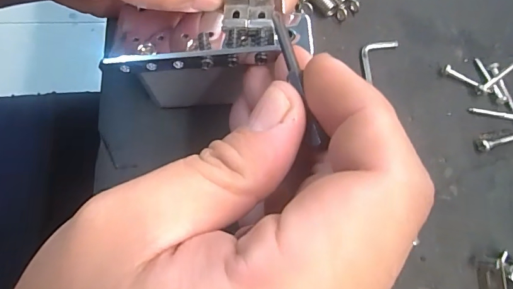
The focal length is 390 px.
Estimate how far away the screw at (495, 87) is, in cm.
20.4
